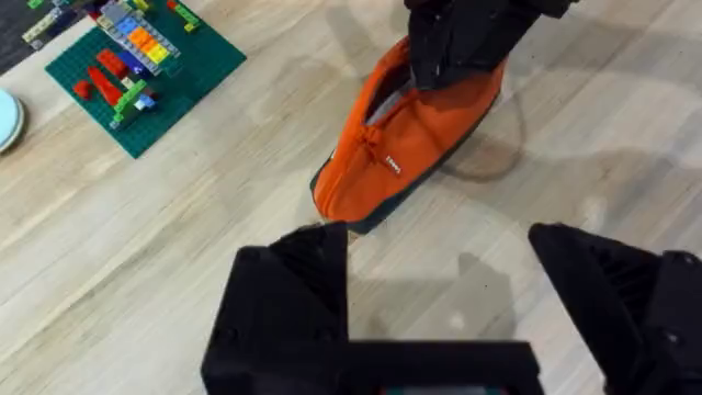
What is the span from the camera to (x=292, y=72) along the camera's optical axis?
0.434m

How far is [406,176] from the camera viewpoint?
1.135 ft

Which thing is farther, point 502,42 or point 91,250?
point 91,250

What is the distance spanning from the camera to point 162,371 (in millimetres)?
357

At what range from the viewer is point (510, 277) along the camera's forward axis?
1.212 ft

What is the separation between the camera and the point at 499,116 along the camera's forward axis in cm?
41.3

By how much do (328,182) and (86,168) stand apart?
267mm

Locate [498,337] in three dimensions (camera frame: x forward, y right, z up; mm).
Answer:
(355, 134, -121)

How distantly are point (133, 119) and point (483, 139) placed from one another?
1.191ft

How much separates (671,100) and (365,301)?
376 mm

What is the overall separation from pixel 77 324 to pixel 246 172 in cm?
20.8

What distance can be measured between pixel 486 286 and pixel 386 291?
0.301ft

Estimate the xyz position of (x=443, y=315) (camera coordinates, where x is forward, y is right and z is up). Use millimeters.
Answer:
(362, 87, -103)

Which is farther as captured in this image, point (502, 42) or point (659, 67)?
point (659, 67)

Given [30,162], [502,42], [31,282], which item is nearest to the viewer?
[502,42]

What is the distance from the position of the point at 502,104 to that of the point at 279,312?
378 millimetres

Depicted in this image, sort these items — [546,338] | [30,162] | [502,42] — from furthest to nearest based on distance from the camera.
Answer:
[30,162] > [546,338] > [502,42]

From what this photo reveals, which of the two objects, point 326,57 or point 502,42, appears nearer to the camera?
point 502,42

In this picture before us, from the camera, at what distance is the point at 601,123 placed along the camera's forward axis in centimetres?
40.8

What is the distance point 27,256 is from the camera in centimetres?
38.9

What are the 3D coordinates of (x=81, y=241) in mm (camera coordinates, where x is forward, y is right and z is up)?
(391, -261, -40)

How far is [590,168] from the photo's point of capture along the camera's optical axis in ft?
1.297

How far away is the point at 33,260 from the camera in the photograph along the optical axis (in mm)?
388
